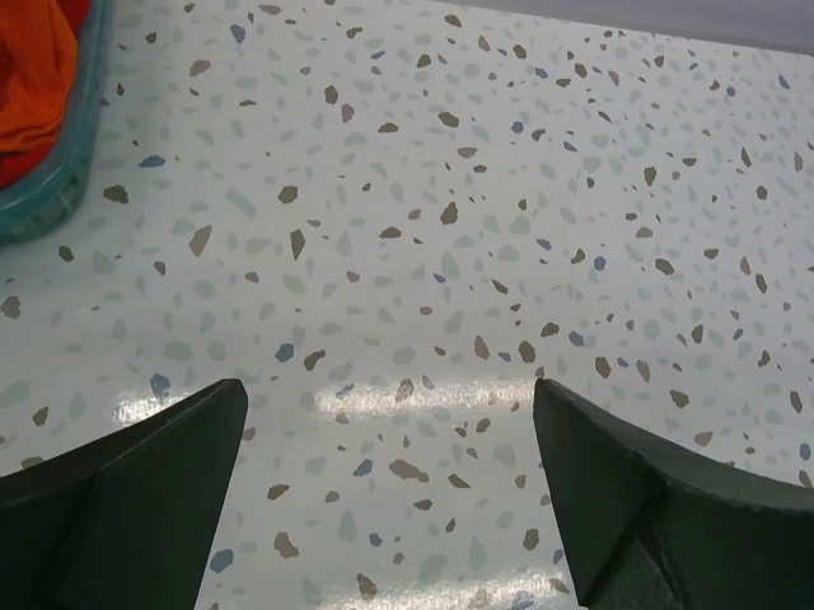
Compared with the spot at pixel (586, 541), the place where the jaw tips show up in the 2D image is higher.
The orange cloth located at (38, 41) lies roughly 12.5 in from the fingertips.
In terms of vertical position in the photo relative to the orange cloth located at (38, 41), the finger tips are further down.
